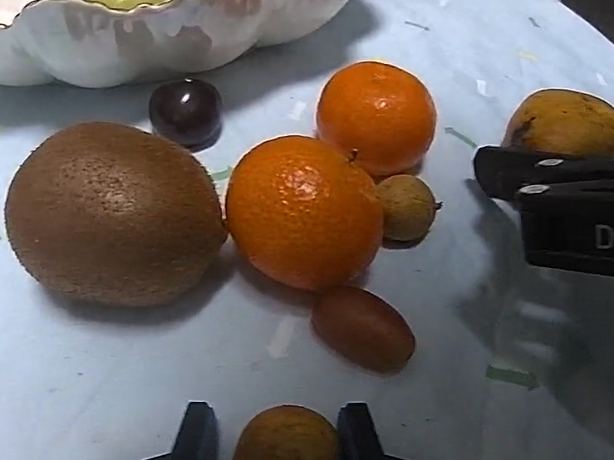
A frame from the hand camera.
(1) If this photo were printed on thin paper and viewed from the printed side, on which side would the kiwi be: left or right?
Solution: Left.
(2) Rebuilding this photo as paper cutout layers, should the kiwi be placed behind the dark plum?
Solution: No.
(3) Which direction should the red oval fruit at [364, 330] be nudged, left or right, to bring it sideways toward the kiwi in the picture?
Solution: Left.
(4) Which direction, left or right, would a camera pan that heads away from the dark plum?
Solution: Right.
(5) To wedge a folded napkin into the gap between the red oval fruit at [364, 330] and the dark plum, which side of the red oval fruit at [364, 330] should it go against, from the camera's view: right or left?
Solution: Left.
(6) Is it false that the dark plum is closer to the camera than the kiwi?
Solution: Yes.
